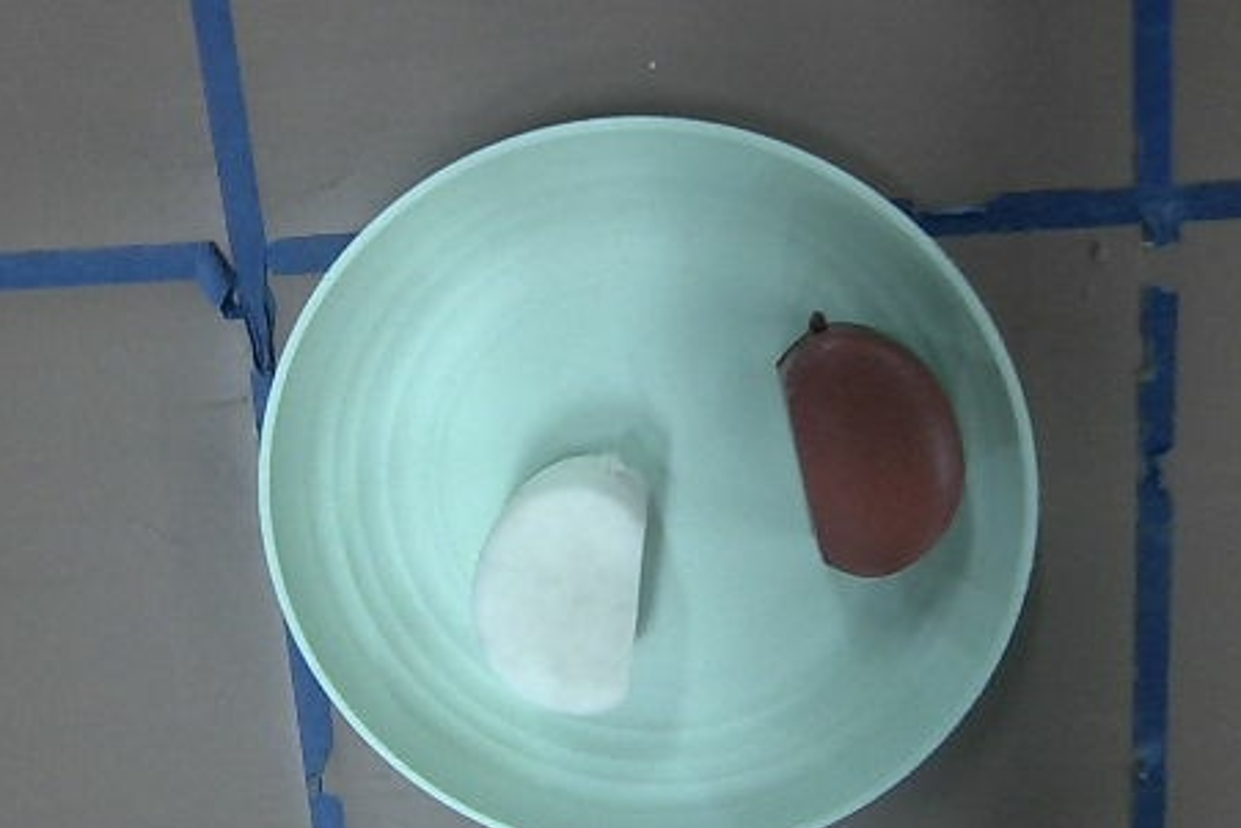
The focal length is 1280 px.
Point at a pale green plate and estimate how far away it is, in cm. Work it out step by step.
Pixel: (595, 284)
Edges: (262, 489), (1036, 489)
Span in pixels = 1036 - 262 = 774 px
Physical span ≈ 19.8 cm
Distance from the camera = focal length · physical span / span in pixels = 1280 · 19.8 / 774 = 32.7 cm
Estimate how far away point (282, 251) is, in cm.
34.3
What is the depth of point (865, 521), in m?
0.313
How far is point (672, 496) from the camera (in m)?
0.352
